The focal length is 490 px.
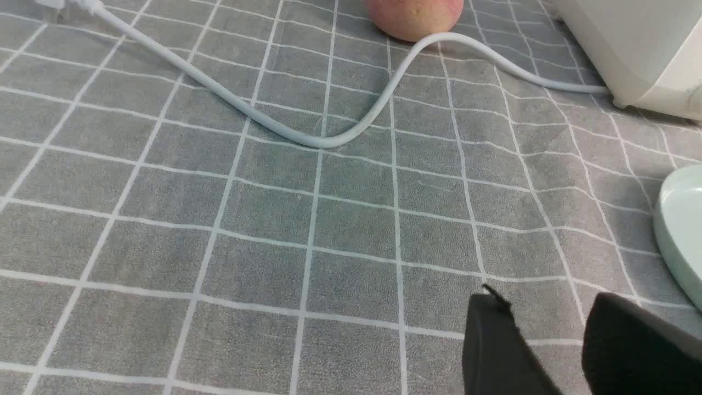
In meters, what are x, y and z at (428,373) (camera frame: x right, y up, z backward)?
(0.033, -0.075, -0.219)

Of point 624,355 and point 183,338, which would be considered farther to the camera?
point 183,338

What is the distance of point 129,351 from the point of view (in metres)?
0.19

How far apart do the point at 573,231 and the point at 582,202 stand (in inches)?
1.38

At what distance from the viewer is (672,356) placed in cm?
9.0

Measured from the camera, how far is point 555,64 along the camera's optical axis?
0.47 m

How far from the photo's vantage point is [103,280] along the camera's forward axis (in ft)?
0.67

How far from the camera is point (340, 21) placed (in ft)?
1.39

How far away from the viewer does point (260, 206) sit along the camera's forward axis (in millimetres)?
256

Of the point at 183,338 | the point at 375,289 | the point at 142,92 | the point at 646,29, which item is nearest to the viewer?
the point at 183,338

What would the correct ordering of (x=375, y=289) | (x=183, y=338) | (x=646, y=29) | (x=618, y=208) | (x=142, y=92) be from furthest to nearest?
(x=646, y=29)
(x=618, y=208)
(x=142, y=92)
(x=375, y=289)
(x=183, y=338)

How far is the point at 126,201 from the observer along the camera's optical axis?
0.762 ft

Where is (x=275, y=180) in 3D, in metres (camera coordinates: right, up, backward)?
(-0.044, 0.013, -0.272)

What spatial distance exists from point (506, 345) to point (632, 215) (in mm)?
292

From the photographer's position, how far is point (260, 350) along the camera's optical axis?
203 millimetres

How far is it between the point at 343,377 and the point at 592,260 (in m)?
0.17

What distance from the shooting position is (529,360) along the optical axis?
89 mm

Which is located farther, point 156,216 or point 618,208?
point 618,208

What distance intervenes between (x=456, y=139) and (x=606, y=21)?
0.727ft

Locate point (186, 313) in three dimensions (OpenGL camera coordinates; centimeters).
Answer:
(-6.9, -4.5, -20.4)

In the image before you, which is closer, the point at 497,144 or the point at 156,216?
the point at 156,216

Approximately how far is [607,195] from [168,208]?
286mm

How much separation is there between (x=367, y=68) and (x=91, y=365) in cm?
28.0
